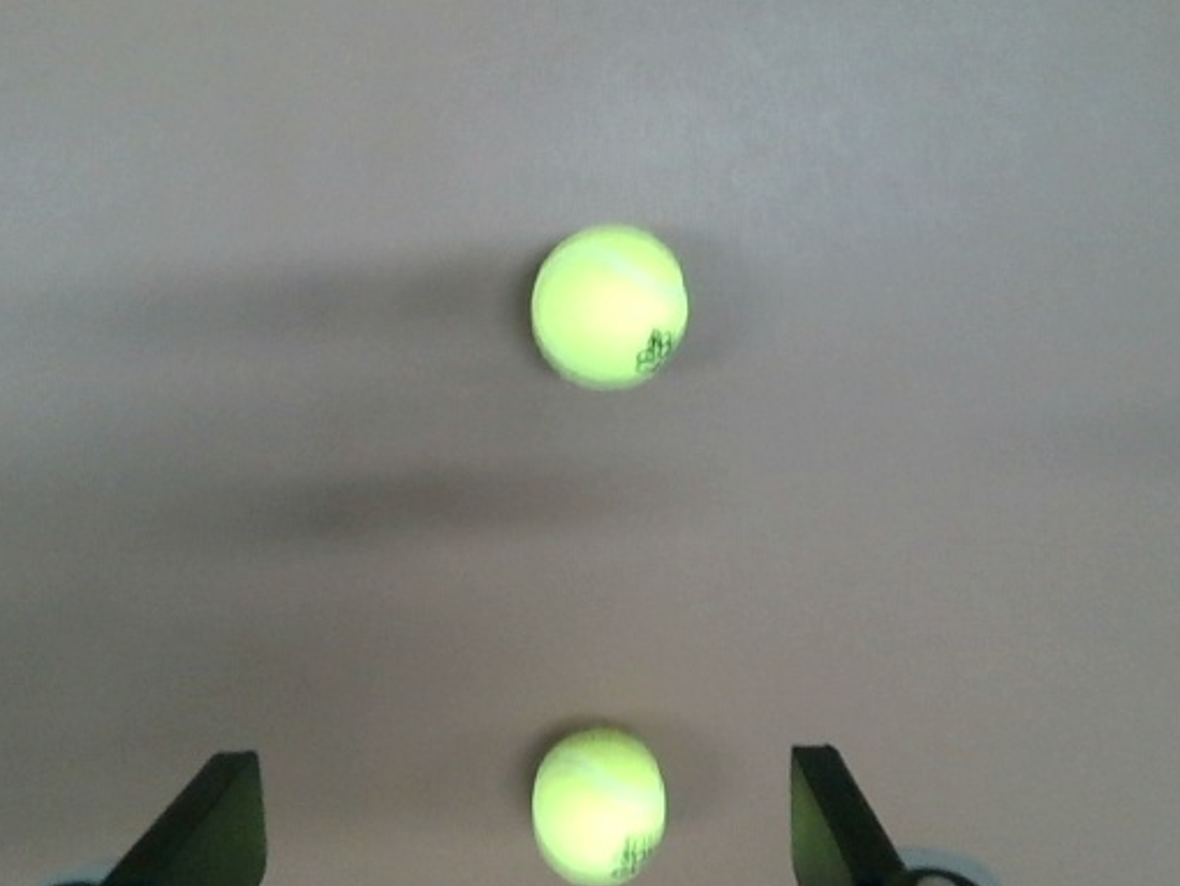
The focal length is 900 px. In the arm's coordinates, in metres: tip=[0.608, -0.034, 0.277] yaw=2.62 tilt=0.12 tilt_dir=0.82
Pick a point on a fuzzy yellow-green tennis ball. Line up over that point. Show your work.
Fuzzy yellow-green tennis ball: pixel (609, 306)
Spot straight below the gripper: (573, 428)
Error right in the picture: about 0.017 m
Error up in the picture: about 0.064 m
Picture right, in the arm's axes = (cos(yaw), sin(yaw)) = (cos(2.62), sin(2.62)) = (-0.867, 0.498)
Picture up, in the arm's axes = (-sin(yaw), cos(yaw)) = (-0.498, -0.867)
Move = error right * picture right + error up * picture up = 0.017 * (-0.867, 0.498) + 0.064 * (-0.498, -0.867) = (-0.047, -0.047) m
Target = tip + move = (0.608, -0.034) + (-0.047, -0.047) = (0.561, -0.081) m
Distance to move = sqrt((-0.047)^2 + (-0.047)^2) = 0.066 m
Already lined up (within 0.02 m)? 0.066 >= 0.02, so no
